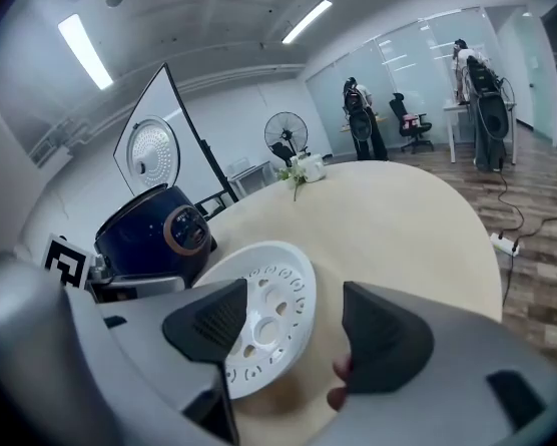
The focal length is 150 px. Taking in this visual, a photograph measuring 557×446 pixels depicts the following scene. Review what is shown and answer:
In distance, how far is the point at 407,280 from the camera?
0.414 feet

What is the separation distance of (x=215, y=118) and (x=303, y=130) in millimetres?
1873

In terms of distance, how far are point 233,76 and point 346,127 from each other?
8.314 feet

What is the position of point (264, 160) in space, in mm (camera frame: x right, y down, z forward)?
(-331, -1424, 3293)

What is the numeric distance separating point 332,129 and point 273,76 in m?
2.115

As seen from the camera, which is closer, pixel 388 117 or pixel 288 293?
pixel 288 293

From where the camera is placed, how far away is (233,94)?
2.638 meters

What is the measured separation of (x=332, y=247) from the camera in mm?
231

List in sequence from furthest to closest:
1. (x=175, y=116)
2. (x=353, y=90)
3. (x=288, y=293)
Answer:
(x=353, y=90) → (x=175, y=116) → (x=288, y=293)

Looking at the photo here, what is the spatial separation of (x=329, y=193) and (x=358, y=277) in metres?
0.286

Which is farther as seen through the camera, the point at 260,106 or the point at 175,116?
the point at 260,106

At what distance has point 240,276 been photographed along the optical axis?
26.5 cm

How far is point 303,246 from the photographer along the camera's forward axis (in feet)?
0.888

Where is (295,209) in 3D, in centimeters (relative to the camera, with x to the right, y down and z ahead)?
(4.6, -3.6, 41.7)

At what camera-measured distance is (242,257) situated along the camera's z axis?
266mm

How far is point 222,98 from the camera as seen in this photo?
257.1 cm

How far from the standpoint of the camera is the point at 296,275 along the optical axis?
0.207 m

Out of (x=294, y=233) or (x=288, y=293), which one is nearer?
(x=288, y=293)

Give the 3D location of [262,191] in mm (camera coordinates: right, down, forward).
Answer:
(-84, -165, 792)

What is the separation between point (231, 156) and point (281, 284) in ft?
10.759

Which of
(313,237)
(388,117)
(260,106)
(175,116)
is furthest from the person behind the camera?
(260,106)

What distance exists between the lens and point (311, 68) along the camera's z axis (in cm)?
264.2

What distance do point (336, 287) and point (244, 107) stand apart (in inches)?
150.86
